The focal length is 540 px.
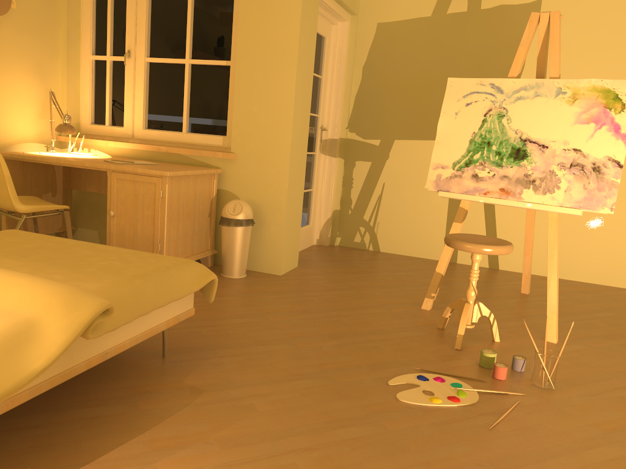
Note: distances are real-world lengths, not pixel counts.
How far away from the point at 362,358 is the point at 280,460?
3.01 feet

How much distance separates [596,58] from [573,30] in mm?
290

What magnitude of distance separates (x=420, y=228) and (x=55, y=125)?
3197 millimetres

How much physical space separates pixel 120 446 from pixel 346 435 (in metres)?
0.74

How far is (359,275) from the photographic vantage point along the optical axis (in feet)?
13.5

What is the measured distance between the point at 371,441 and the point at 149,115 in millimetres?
3288

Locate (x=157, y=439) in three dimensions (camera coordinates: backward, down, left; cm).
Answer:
(-175, 66, 50)

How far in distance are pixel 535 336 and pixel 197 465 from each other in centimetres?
216

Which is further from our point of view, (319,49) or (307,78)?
(319,49)

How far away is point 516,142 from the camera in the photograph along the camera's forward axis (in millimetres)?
3132

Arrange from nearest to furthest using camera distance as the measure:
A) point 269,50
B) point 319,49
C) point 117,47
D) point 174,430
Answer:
point 174,430
point 269,50
point 117,47
point 319,49

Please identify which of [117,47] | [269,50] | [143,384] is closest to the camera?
[143,384]

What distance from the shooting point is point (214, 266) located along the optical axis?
401 centimetres

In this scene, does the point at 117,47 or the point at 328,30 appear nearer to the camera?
the point at 117,47

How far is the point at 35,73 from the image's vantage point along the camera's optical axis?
4.08 metres

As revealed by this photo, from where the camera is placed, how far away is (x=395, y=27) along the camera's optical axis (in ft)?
15.6

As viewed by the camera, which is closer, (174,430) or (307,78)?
(174,430)

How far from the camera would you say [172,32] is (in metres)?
4.11

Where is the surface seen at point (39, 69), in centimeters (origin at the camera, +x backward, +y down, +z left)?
(-411, -125, 207)

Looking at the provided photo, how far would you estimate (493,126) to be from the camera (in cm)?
322

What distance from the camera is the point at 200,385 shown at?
214 centimetres

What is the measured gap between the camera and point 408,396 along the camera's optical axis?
2.18 meters

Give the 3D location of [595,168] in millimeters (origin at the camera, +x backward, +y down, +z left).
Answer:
(-2897, -354, -1508)
